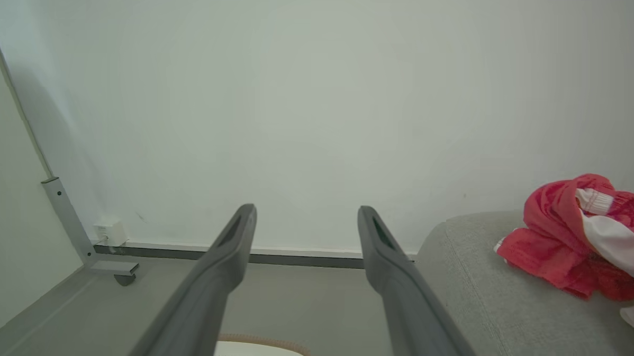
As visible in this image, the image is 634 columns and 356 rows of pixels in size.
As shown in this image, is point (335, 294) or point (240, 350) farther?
point (335, 294)

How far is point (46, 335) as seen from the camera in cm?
63.7

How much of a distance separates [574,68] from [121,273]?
4.280ft

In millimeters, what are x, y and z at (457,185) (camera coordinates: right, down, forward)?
(360, 20, 669)

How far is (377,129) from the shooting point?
65.2 cm

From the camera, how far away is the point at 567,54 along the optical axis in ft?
1.738

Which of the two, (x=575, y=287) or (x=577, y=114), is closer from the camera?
(x=575, y=287)

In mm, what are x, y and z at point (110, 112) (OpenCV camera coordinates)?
(-618, -198, 754)

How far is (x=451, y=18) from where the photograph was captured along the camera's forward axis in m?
0.545

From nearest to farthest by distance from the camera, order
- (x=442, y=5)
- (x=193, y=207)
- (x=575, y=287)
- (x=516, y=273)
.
(x=575, y=287) → (x=516, y=273) → (x=442, y=5) → (x=193, y=207)

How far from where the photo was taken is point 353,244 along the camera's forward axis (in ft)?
2.582

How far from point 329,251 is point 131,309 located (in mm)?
624

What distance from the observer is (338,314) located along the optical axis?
0.662m

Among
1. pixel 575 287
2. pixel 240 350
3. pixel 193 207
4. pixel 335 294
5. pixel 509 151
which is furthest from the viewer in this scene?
pixel 193 207

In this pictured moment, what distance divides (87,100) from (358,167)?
0.829 metres

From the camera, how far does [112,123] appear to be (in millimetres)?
767

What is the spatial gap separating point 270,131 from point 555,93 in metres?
0.659

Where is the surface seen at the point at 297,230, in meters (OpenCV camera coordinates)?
(-0.062, 0.166, 0.801)

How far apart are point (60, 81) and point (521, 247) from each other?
1.168 m

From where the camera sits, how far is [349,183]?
71.5 cm

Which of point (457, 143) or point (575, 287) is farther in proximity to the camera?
point (457, 143)

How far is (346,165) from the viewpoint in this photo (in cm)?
69.7

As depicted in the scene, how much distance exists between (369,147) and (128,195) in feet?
2.679
